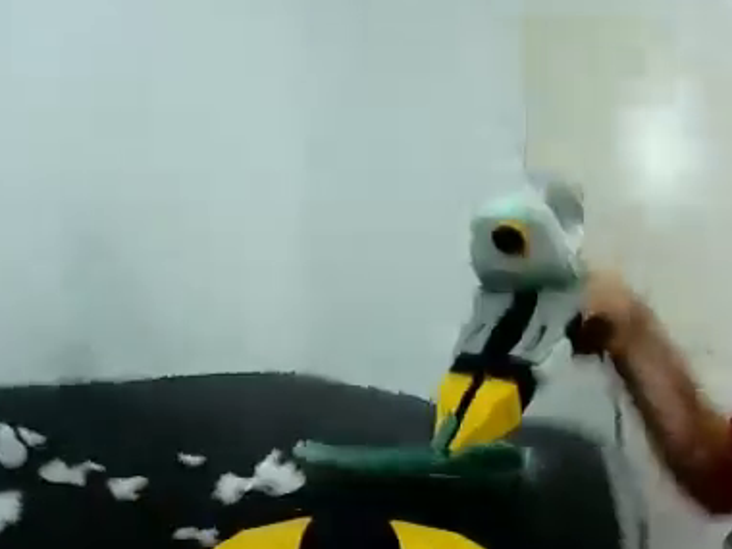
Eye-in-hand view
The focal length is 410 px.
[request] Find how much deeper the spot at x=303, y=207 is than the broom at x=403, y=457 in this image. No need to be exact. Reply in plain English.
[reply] The extra depth of the spot at x=303, y=207 over the broom at x=403, y=457 is 756 mm.
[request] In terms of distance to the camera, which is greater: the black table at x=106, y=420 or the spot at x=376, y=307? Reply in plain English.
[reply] Checking the black table at x=106, y=420 against the spot at x=376, y=307, the farther from the camera turns out to be the spot at x=376, y=307.
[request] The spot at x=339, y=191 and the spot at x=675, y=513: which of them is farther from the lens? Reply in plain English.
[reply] Of the spot at x=339, y=191 and the spot at x=675, y=513, the one sitting further away is the spot at x=339, y=191.
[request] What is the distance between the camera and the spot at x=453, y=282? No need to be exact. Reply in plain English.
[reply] Seen from the camera, the spot at x=453, y=282 lies at a depth of 798 mm.
